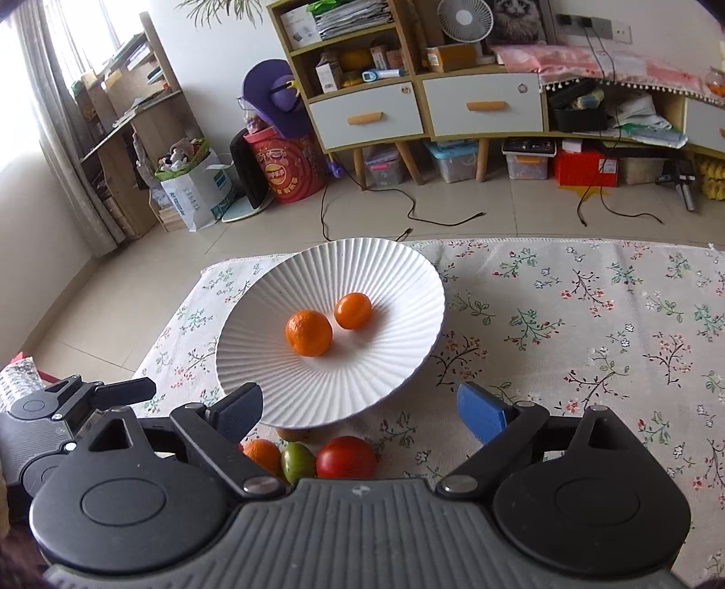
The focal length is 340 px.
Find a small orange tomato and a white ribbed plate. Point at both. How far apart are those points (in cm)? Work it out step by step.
Small orange tomato: pixel (353, 309), depth ≈ 29.2 cm
White ribbed plate: pixel (363, 364), depth ≈ 26.8 cm
Difference in the image plane ≈ 4.5 cm
Depth difference = 29.2 - 26.8 = 2.4 cm
Total distance = √(difference in the image plane² + depth difference²) = √(4.5² + 2.4²) = 5.1 cm
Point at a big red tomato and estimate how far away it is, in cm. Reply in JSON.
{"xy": [348, 456], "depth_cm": 20.1}
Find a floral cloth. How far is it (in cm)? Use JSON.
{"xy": [567, 325], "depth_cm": 24.8}
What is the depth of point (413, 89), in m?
0.853
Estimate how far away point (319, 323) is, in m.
0.283
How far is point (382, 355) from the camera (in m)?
0.263
